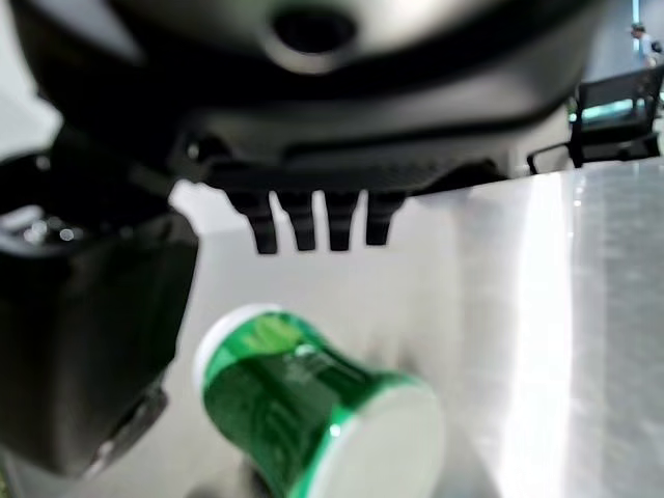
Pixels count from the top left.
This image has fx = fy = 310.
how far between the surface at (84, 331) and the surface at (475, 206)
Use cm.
They're about 35.9cm apart.
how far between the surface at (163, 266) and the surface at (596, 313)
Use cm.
They're about 17.2cm apart.
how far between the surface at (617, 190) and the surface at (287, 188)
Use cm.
They're about 31.2cm apart.
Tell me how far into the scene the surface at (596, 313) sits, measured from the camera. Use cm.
That's 13.8cm.
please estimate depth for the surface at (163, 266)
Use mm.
Estimated at 69mm.
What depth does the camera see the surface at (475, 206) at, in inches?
About 13.6in from the camera.
